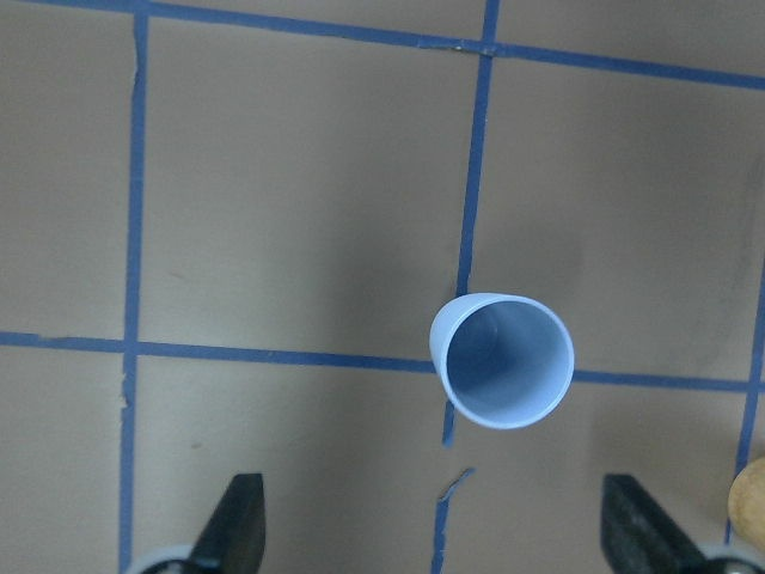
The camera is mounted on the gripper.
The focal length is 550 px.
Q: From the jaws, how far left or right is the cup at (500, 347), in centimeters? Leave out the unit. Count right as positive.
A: 7.2
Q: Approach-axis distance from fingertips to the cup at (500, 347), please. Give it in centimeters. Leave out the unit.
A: 25.7
